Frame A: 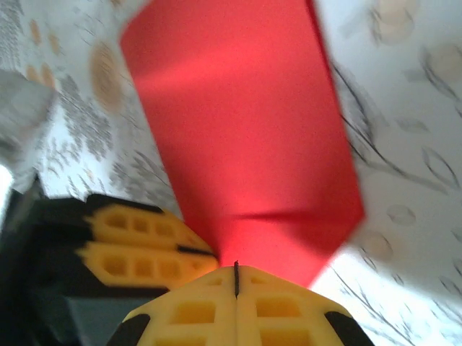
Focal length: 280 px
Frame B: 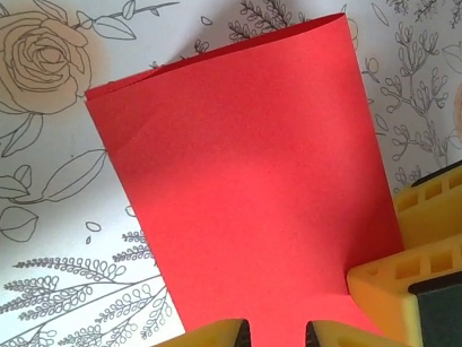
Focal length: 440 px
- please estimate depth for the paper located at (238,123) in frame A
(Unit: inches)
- about 4.5 in
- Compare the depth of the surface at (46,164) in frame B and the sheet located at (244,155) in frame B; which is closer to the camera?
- the surface at (46,164) in frame B
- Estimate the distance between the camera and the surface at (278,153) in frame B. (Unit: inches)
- about 5.9 in
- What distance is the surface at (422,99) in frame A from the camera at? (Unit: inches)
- about 2.8 in
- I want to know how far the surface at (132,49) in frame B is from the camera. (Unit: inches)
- about 5.2 in
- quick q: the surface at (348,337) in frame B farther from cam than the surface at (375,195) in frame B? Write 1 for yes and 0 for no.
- 0
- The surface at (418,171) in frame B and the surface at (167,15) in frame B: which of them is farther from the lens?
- the surface at (418,171) in frame B
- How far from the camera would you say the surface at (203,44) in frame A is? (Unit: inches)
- about 4.5 in
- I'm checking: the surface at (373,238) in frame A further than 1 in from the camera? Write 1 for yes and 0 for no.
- 1
